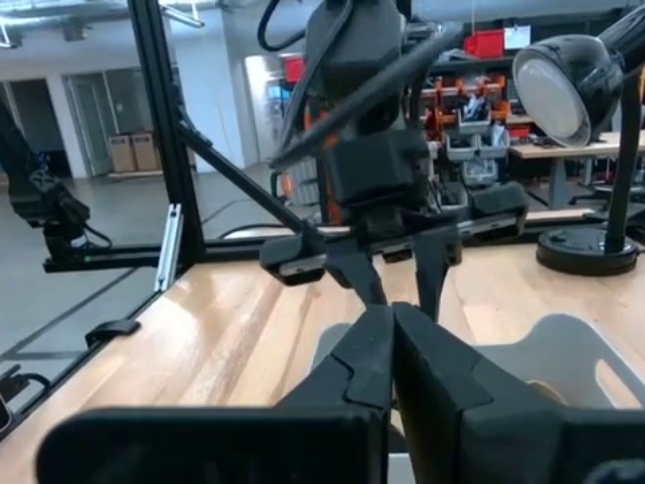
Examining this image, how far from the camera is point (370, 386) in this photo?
0.063m

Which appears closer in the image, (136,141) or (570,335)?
(570,335)

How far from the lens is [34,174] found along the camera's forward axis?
72.3cm

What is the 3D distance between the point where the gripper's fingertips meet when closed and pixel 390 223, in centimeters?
18.7

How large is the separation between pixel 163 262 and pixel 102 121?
5.211 metres

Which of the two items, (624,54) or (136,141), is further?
(136,141)

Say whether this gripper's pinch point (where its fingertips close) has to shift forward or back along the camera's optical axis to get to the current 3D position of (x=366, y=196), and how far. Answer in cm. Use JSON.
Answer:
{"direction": "forward", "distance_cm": 17.3}

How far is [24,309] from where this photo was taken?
108.55 inches

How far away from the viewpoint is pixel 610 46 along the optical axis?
1.402 feet

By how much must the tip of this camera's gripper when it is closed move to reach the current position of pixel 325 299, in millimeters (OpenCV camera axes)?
(-12, 55, 455)

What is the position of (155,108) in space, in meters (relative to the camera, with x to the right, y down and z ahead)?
(-0.254, -0.204, 0.677)

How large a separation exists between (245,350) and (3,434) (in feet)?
0.691

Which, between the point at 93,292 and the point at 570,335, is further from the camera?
the point at 93,292

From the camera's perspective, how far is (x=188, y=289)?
0.643 metres

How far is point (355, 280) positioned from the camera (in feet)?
0.972

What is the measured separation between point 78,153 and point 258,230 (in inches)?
201.52

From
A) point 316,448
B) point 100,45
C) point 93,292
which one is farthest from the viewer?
point 100,45

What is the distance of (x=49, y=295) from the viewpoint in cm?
295.4

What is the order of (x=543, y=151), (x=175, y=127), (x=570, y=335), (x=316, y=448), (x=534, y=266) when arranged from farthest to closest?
1. (x=543, y=151)
2. (x=175, y=127)
3. (x=534, y=266)
4. (x=570, y=335)
5. (x=316, y=448)

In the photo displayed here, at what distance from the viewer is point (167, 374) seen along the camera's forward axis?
0.438 m

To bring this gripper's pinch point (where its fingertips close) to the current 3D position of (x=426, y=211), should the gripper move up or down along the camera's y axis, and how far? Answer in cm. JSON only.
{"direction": "up", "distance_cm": 4.0}

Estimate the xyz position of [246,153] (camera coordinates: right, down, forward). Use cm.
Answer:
(-88.4, -103.4, 517.4)

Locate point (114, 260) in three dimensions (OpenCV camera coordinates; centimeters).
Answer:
(-36.0, 3.2, 77.5)

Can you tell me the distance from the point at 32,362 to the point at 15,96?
409.9cm

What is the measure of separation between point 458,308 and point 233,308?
28.2 centimetres

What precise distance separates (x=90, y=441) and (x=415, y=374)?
0.054 m

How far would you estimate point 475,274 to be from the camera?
1.905ft
